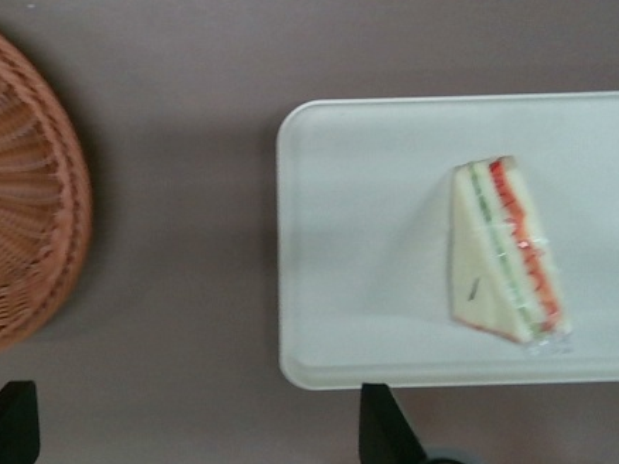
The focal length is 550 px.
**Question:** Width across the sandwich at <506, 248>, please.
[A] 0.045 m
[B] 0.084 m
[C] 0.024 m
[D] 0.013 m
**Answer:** B

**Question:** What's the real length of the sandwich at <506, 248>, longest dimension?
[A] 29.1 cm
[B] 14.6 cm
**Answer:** B

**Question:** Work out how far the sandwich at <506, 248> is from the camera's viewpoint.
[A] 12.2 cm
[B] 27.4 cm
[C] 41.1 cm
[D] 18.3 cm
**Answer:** C

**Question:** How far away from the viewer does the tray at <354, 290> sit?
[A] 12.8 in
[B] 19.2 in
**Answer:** B

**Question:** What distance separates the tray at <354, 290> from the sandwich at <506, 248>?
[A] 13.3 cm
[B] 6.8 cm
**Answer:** A

